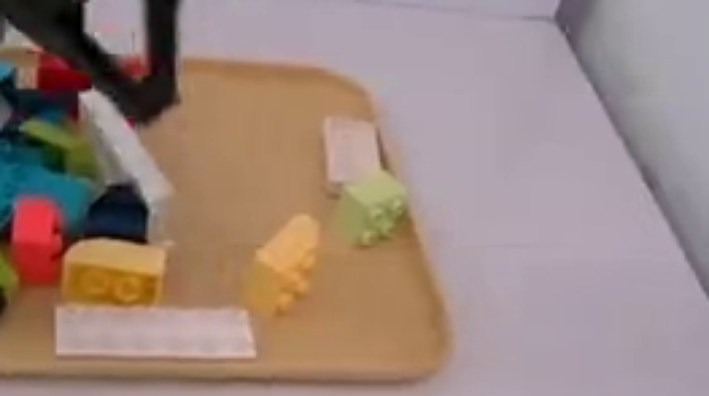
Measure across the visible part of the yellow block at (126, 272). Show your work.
Physical size ≈ 4.8 cm
Endpoints: (63, 269), (162, 275)
Size in pixels = √((162 − 63)² + (275 − 269)²) = 99 px
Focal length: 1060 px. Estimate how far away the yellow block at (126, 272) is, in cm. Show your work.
Depth = focal length × physical size / size in pixels = 1060 × 4.8 / 99 = 51.4 cm
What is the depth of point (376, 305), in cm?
56.4
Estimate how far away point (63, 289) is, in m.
0.523
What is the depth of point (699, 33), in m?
0.680
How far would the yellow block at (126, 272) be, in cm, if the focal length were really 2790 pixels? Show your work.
Depth = focal length × physical size / size in pixels = 2790 × 4.8 / 99 = 135.3 cm
